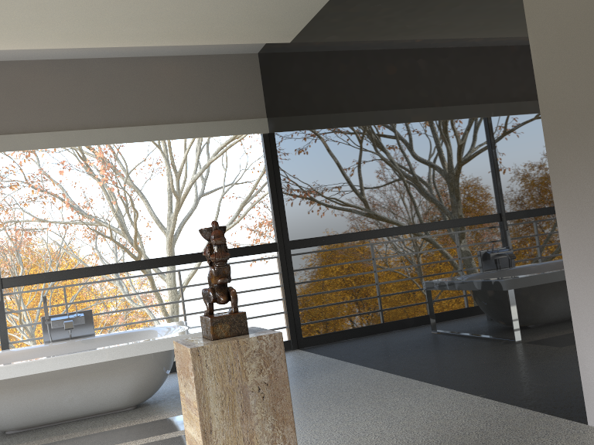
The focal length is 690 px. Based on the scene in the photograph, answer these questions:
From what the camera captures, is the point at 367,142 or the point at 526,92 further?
the point at 367,142

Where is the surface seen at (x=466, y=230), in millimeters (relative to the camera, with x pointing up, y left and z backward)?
(-45, -933, -3757)

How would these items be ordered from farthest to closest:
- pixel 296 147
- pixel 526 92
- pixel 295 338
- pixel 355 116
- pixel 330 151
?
pixel 295 338 → pixel 296 147 → pixel 330 151 → pixel 355 116 → pixel 526 92

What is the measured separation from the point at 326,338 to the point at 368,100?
228 centimetres

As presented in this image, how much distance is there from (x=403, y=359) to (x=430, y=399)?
0.73m

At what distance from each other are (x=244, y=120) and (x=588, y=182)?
14.4ft

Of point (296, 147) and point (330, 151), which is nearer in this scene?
point (330, 151)

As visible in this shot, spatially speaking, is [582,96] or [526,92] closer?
[582,96]

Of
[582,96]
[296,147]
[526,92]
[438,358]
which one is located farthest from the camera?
[296,147]

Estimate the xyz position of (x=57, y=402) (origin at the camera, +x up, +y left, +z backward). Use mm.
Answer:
(-1194, 1589, -4571)

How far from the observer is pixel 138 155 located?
843 centimetres

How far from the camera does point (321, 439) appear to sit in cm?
340

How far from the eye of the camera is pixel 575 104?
288 cm

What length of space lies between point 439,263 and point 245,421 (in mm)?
2271

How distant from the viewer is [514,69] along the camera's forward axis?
3.23 metres

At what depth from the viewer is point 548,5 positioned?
2964 mm

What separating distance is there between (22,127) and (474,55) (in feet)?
14.0

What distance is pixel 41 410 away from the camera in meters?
4.56

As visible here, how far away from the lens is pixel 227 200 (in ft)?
28.8

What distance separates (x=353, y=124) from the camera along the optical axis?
197 inches

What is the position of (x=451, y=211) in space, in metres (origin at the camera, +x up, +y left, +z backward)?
(0.06, -0.88, -3.88)

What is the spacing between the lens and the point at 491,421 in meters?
3.30

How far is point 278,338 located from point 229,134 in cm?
483
